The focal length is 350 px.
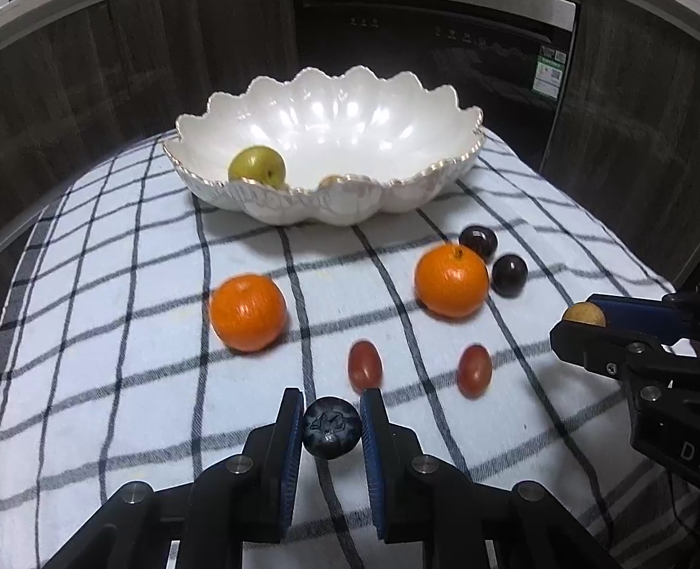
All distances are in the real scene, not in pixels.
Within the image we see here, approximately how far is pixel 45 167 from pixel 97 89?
17.0 centimetres

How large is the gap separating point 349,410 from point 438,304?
106mm

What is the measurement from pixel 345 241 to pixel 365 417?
174 mm

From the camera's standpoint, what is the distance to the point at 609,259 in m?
0.24

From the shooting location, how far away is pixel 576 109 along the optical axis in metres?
0.41

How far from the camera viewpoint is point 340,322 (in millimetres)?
209

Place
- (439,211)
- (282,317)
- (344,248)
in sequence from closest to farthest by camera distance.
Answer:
(282,317) < (344,248) < (439,211)

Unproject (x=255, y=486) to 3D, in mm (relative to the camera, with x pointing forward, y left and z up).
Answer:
(67, 21, -45)

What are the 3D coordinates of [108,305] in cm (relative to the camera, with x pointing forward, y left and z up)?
(21.7, 18.0, -1.3)

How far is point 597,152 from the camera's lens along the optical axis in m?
0.43

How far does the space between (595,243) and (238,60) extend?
0.76m

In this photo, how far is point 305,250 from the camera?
10.00 inches

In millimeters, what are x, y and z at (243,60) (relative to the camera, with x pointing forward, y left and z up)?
(651, 230, 515)

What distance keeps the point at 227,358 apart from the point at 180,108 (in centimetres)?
65.2

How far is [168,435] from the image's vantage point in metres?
0.16

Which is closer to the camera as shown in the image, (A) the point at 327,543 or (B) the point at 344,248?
(A) the point at 327,543

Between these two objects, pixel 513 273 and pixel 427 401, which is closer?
pixel 427 401

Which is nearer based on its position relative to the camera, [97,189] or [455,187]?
[455,187]

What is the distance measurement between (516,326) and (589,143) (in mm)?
440

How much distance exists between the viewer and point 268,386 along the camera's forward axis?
0.18 metres

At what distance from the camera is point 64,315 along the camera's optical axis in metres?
0.21

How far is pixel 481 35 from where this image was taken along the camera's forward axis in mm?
438

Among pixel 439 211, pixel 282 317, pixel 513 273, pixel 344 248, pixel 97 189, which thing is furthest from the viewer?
pixel 97 189
